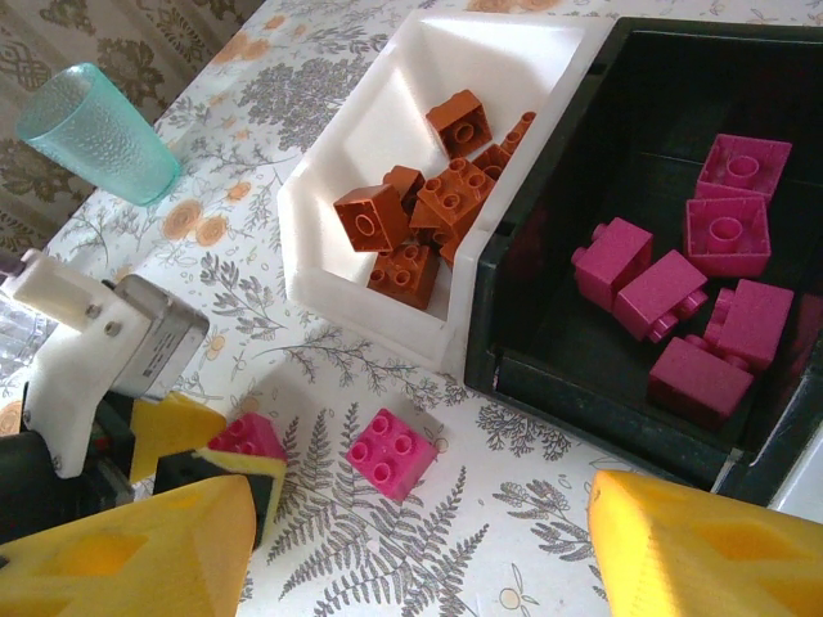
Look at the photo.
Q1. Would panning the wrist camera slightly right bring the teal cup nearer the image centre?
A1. no

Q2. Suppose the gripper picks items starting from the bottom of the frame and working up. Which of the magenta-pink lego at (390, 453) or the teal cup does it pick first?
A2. the magenta-pink lego

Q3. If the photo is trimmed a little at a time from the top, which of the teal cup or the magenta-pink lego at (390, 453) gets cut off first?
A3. the teal cup

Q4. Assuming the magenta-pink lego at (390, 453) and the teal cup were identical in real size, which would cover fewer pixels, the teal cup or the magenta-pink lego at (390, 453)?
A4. the teal cup

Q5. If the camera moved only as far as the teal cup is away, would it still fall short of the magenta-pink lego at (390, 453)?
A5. no

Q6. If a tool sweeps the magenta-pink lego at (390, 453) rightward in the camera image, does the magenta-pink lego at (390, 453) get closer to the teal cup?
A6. no

